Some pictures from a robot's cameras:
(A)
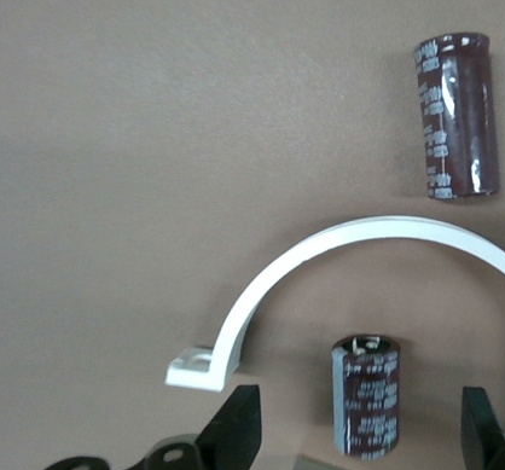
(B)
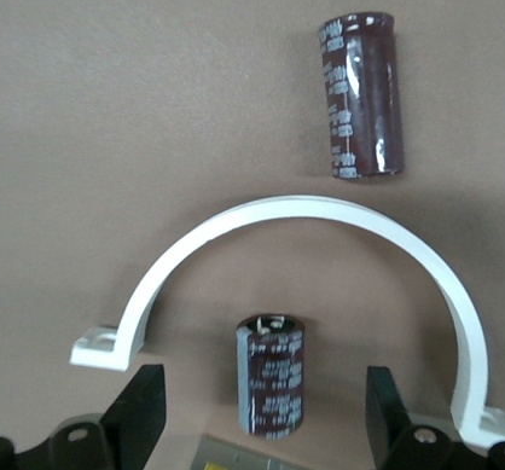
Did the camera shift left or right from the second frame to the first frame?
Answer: Left.
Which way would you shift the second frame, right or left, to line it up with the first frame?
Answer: Right.
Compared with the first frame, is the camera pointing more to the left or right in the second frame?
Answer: Right.
